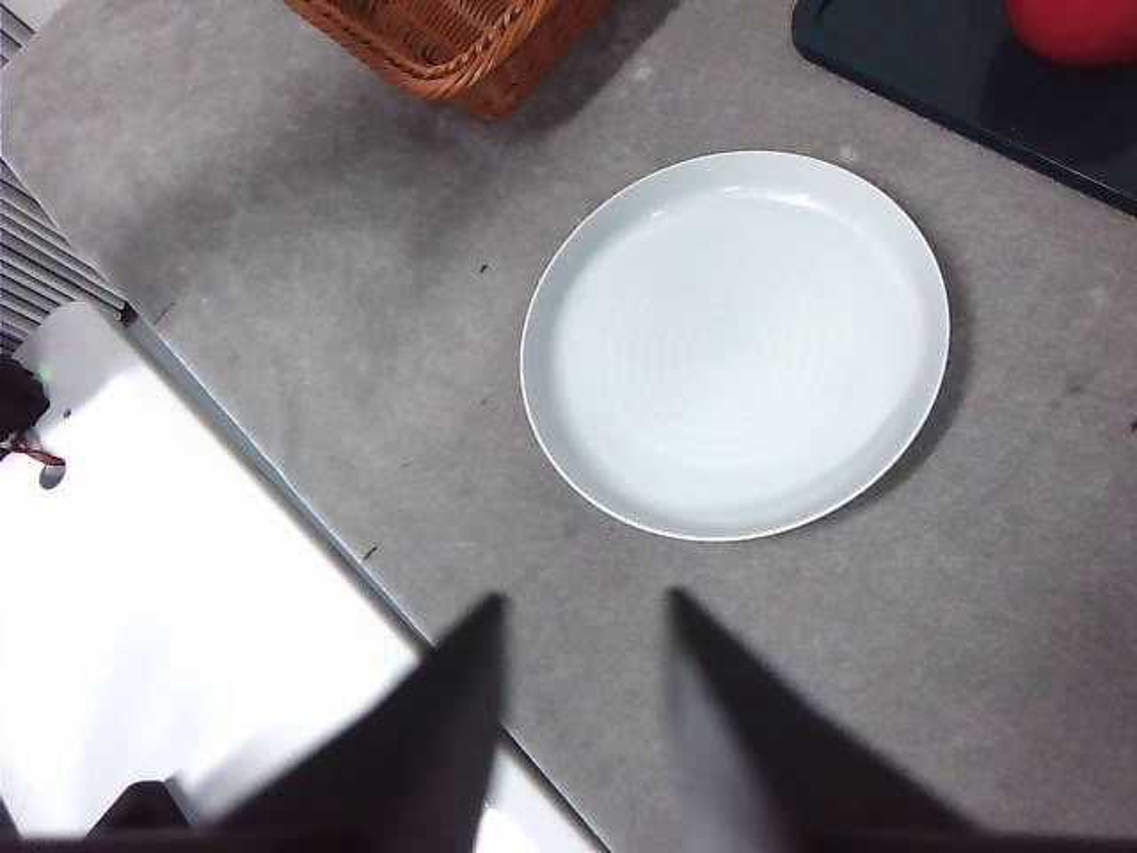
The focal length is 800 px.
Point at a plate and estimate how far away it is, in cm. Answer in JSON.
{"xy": [738, 343], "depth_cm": 36.2}
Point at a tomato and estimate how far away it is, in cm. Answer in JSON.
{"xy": [1075, 27], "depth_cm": 31.8}
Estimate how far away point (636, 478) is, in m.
0.355
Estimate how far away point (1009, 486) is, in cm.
31.0
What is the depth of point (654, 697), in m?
0.326
